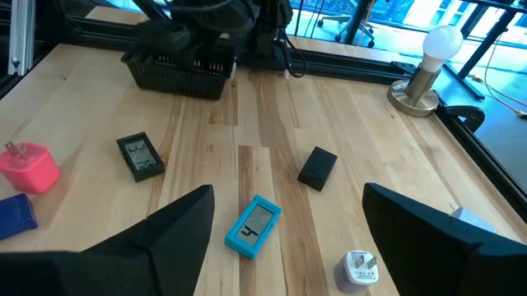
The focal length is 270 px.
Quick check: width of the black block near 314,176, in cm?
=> 3.4 centimetres
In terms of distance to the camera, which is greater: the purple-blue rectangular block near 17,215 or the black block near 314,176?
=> Looks like the black block.
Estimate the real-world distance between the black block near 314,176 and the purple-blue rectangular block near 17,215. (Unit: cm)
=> Roughly 30.7 centimetres.
